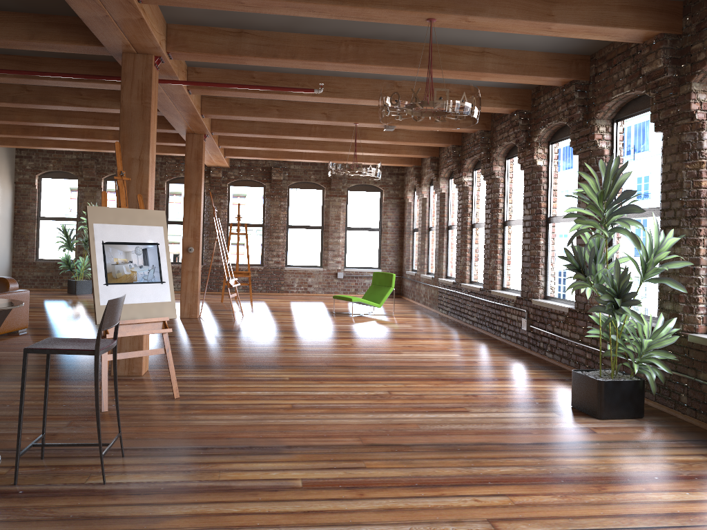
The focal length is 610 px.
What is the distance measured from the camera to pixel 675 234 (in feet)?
16.6

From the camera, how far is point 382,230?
15.6 m

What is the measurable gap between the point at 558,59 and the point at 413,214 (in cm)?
882

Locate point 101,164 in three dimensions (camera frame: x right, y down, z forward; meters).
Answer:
(-6.01, -1.72, 14.60)

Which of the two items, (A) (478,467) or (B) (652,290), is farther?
(B) (652,290)

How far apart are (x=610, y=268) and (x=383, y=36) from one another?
307 centimetres

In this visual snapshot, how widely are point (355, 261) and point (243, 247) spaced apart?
283cm

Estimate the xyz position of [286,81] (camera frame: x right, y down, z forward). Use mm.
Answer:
(-816, -1899, 7493)

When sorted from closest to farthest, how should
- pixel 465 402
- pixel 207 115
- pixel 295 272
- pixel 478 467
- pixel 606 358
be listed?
1. pixel 478 467
2. pixel 465 402
3. pixel 606 358
4. pixel 207 115
5. pixel 295 272

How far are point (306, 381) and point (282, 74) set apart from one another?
3.78 m

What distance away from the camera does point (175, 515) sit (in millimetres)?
2927

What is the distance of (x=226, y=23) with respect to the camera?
5.83m

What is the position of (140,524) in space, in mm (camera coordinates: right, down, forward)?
(-984, 1328, 2825)

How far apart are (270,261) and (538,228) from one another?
8.58 meters

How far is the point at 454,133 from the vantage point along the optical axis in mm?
10804

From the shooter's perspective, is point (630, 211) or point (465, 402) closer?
point (630, 211)

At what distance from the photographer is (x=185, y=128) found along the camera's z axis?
9780 mm

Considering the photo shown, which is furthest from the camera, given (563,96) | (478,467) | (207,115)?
(207,115)

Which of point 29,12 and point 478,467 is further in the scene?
point 29,12

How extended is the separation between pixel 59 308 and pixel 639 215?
31.5 feet

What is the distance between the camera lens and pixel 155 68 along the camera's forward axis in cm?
596

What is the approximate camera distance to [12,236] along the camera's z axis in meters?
14.3

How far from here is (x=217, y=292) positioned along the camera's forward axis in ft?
49.1
